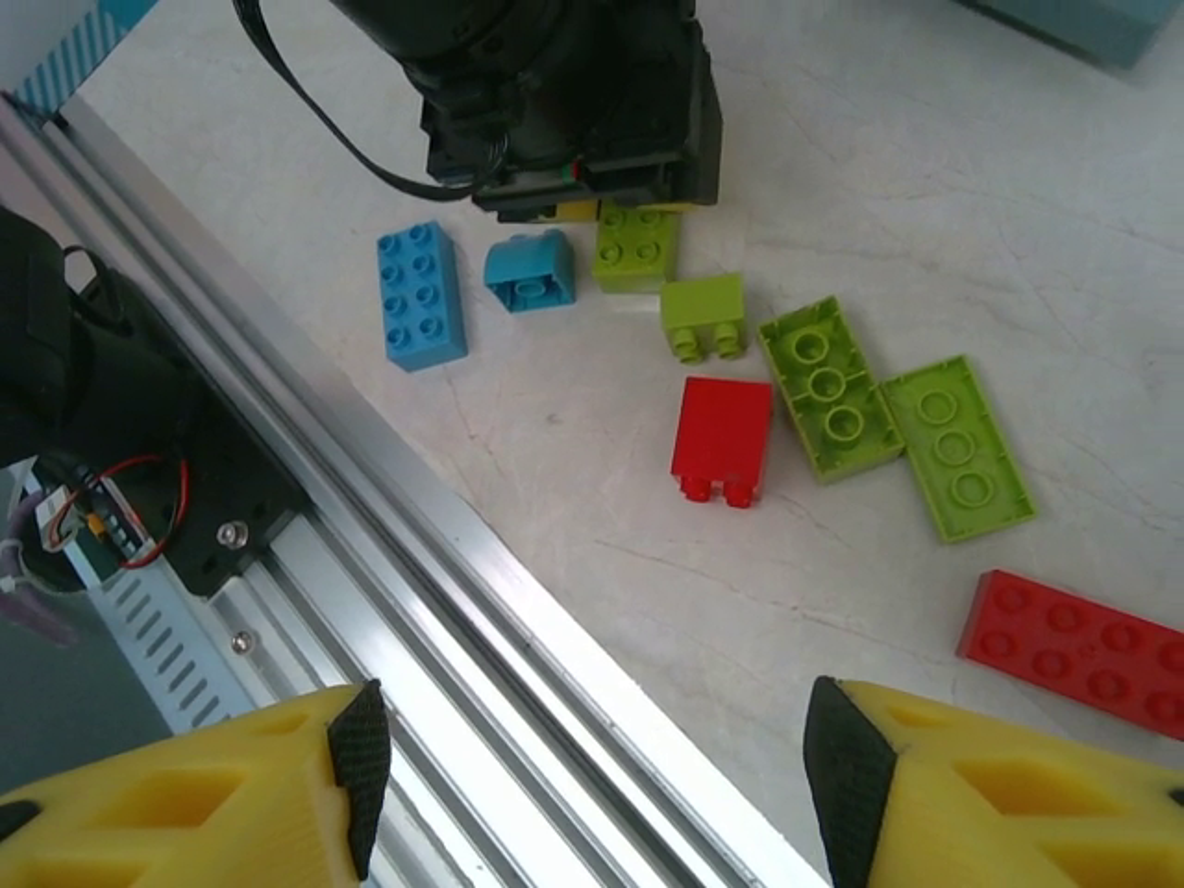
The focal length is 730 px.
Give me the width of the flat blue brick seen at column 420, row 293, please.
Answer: 3.4 centimetres
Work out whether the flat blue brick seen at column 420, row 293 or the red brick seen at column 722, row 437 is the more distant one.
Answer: The flat blue brick
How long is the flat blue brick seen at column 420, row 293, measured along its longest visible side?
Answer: 6.5 centimetres
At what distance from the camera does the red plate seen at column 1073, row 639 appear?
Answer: 23.1 centimetres
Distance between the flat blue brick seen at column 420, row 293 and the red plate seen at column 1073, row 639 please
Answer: 28.2 centimetres
